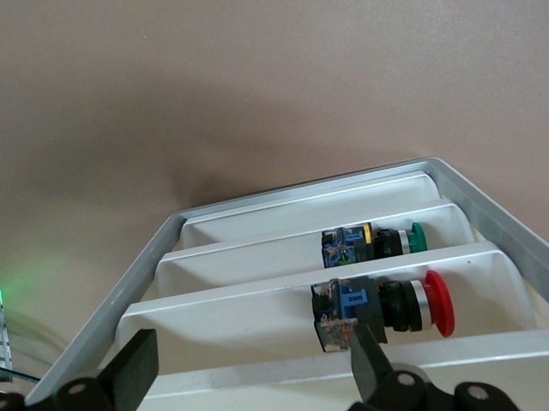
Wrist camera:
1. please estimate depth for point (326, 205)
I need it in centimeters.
It's roughly 32.9 cm from the lens.
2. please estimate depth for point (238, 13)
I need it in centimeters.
It's roughly 28.1 cm from the lens.
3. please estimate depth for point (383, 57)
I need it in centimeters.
It's roughly 28.6 cm from the lens.
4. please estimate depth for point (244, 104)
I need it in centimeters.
It's roughly 31.5 cm from the lens.
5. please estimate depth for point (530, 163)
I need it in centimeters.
It's roughly 31.5 cm from the lens.
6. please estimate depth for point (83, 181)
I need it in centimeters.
It's roughly 36.8 cm from the lens.
